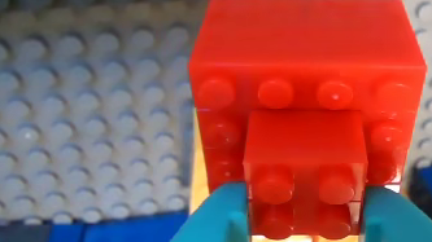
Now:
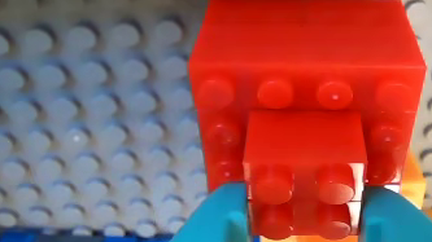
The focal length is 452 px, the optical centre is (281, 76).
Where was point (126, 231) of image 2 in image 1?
[73, 218]
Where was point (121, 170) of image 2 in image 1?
[68, 163]
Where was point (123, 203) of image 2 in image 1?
[71, 193]
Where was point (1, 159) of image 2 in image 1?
out of view
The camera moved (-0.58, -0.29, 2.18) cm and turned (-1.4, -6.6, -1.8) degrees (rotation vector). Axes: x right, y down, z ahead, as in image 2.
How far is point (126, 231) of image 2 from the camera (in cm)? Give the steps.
Same point in image 1: (73, 218)
Lens distortion: small
Without the rotation = (73, 218) rotated by (1.4, 6.6, 1.8) degrees = (130, 194)
Shift in y = 194 - 231 = -37 px
Pixels from centre = 194 - 76 = 118 px
Depth = (focal length · move down - pixels from centre · move ahead) / shift = (452 · (-0.29) - 118 · 2.18) / (-37) = (-131.08 - 257.24) / (-37) = -388.32 / (-37) = 10.5 cm
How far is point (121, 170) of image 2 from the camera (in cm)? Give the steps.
Same point in image 1: (68, 163)
Lens distortion: small
Without the rotation = (68, 163) rotated by (1.4, 6.6, 1.8) degrees = (127, 142)
Shift in y = 142 - 170 = -28 px
Pixels from centre = 142 - 76 = 66 px
Depth = (focal length · move down - pixels from centre · move ahead) / shift = (452 · (-0.29) - 66 · 2.18) / (-28) = (-131.08 - 143.88) / (-28) = -274.96 / (-28) = 9.8 cm
